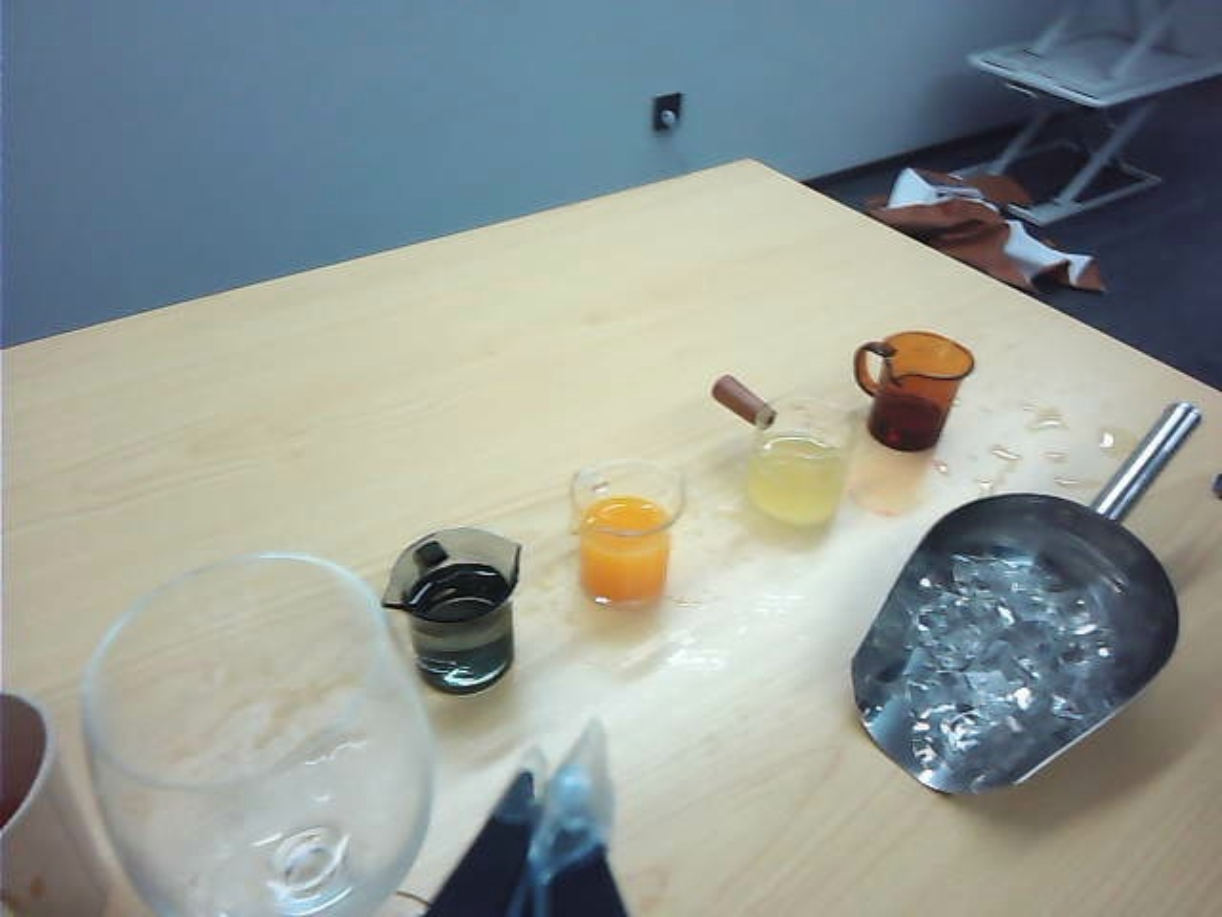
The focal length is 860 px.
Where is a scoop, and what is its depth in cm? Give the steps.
Pixel: (1024, 640)
Opposite edges: (980, 499), (1127, 704)
Size in pixels = sqrt((1127 - 980)**2 + (704 - 499)**2) = 252 px
Real size ~ 12.2 cm
Distance = focal length * real size / size in pixels = 860 * 12.2 / 252 = 41.6 cm
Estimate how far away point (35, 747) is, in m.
0.319
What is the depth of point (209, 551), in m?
0.490
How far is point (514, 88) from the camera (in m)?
1.971
